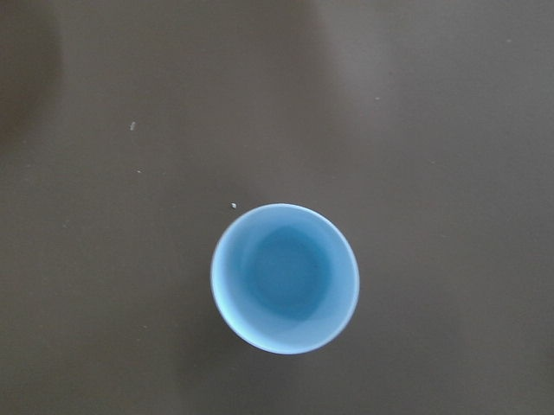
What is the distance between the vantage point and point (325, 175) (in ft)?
0.989

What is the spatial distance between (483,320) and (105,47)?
0.353 m

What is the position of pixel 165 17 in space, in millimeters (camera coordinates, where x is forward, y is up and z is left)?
(325, 156, 90)

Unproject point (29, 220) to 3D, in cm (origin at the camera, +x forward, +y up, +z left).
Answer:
(30.3, -0.8, 18.7)

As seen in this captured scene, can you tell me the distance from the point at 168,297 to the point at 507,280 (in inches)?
9.57

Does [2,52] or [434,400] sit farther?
[2,52]

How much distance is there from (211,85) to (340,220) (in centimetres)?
14.5

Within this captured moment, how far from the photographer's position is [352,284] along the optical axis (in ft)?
0.686

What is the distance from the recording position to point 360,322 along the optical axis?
28.5cm

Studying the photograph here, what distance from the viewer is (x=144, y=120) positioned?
1.025ft

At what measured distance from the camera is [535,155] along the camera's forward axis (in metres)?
0.299

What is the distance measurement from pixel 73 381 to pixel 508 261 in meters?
0.322

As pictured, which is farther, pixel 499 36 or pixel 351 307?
pixel 499 36

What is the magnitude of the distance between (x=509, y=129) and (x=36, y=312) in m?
0.376

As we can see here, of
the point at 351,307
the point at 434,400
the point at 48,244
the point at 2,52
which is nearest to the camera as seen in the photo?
the point at 351,307

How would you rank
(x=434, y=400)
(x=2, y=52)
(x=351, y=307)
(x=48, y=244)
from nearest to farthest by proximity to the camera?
(x=351, y=307)
(x=434, y=400)
(x=48, y=244)
(x=2, y=52)

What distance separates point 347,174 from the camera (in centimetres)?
30.1

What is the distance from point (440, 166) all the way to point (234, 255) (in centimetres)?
16.8

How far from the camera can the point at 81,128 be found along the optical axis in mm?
313

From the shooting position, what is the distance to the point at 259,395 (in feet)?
0.916

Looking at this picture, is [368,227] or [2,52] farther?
[2,52]

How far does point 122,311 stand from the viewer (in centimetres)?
29.1

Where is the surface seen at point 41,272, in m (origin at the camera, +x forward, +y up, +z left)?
(0.297, -0.047, 0.174)
